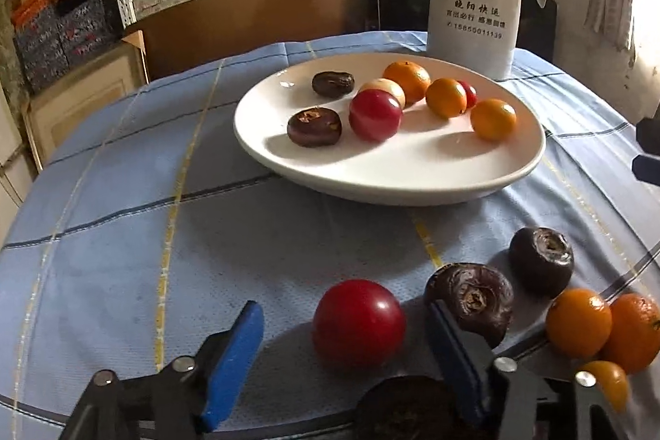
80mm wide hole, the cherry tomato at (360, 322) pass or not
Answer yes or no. yes
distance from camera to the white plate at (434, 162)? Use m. 0.202m
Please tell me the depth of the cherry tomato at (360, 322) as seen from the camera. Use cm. 10.2cm
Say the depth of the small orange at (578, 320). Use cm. 9.9cm
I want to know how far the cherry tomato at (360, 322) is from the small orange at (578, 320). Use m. 0.102m
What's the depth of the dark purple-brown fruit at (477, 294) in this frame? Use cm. 12.1cm
